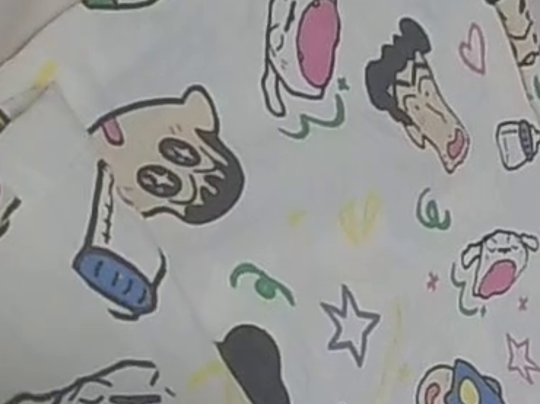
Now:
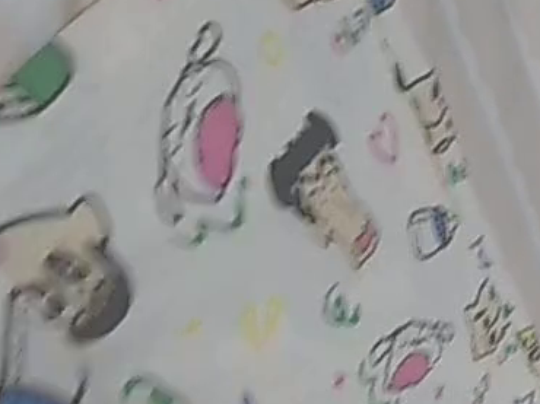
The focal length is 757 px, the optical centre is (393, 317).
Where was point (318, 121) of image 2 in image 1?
[412, 27]
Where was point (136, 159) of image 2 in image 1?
[243, 52]
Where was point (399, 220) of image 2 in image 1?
[487, 130]
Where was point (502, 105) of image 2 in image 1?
out of view
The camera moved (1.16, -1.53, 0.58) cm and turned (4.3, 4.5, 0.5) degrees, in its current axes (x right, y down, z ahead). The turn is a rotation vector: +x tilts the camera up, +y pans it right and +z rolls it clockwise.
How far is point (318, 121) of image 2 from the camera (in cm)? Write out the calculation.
Same point in image 1: (412, 27)
Lens distortion: too large to triangulate
Depth by eye ≈ 27.4 cm
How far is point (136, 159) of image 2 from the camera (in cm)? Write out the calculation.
Same point in image 1: (243, 52)
Lens distortion: too large to triangulate
Depth by eye ≈ 20.3 cm
